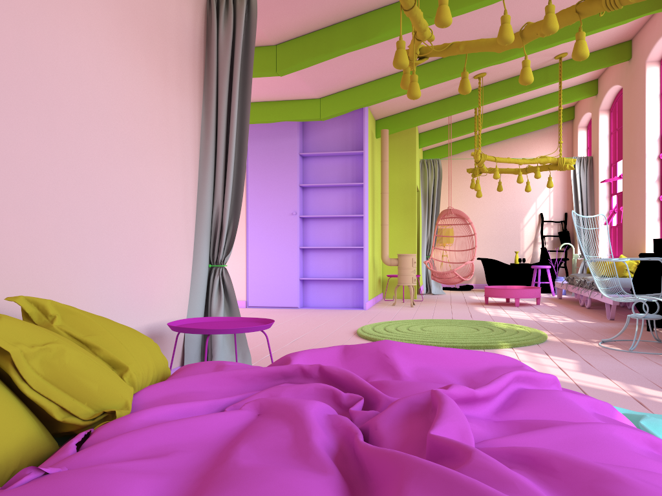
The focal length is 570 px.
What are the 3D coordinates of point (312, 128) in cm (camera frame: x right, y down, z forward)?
(-28, -194, 882)

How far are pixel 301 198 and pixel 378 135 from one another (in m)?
1.89

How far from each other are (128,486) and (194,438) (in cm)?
36

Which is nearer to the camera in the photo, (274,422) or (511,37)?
(274,422)

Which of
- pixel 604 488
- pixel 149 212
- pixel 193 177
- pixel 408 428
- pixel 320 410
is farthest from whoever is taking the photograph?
pixel 193 177

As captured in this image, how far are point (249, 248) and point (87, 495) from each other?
7.80 meters

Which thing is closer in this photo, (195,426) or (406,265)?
(195,426)

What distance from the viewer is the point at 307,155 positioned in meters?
8.71

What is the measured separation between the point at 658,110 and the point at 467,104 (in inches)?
108

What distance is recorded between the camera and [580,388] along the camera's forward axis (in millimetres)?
3568

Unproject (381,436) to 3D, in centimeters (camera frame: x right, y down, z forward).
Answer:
(12, 44, 140)

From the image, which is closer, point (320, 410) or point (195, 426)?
point (195, 426)

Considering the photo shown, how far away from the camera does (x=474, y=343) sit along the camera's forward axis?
5.04 m

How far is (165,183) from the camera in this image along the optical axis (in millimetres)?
3535

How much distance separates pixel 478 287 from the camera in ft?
43.9

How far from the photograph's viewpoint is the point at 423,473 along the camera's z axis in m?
1.04

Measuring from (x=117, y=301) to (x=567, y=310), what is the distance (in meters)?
6.96

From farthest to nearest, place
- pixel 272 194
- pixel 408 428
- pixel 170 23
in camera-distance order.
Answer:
pixel 272 194 → pixel 170 23 → pixel 408 428

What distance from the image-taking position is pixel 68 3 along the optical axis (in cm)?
263

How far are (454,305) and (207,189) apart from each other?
20.0ft

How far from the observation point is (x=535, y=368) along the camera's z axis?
418cm

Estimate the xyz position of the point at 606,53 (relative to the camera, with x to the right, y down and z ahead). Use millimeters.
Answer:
(4270, -3118, 8900)

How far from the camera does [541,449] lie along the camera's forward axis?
1218mm
